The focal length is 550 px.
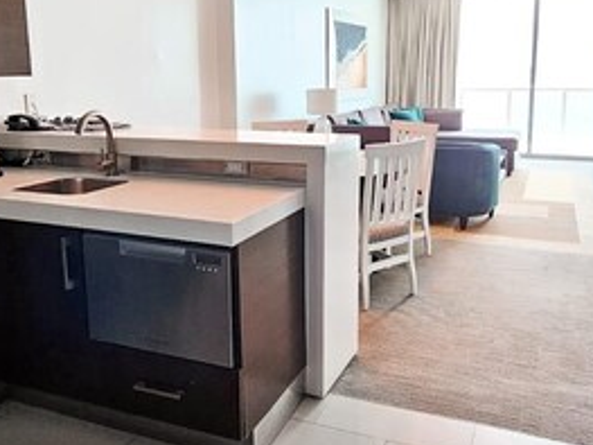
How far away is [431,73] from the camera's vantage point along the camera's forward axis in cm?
800

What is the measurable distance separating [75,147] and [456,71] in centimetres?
663

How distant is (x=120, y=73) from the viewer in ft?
11.3

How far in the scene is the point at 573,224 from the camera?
4582mm

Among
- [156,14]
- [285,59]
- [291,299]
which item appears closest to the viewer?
[291,299]

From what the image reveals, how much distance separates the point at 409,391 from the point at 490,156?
100 inches

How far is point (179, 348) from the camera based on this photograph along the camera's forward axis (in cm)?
186

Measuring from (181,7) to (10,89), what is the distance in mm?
1560

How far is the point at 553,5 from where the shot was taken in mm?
7212

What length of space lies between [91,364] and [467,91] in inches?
290

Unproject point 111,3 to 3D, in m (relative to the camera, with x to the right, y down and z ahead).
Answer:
(-1.11, -1.33, 3.28)

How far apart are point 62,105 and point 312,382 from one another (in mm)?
2027

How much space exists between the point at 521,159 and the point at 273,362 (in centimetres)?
679

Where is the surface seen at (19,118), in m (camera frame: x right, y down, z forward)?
(-1.28, -0.50, 2.61)

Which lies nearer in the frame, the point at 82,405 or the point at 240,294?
the point at 240,294

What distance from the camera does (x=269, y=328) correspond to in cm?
195

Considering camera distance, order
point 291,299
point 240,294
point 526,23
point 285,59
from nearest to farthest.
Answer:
point 240,294 → point 291,299 → point 285,59 → point 526,23

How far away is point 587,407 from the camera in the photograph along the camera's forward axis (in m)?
2.20

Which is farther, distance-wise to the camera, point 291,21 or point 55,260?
point 291,21

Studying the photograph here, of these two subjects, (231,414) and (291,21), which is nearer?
(231,414)

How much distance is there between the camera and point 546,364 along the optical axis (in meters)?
2.50

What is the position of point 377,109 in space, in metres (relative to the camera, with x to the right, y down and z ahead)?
(1.10, -1.53, 7.20)

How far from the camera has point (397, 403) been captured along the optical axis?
89.7 inches
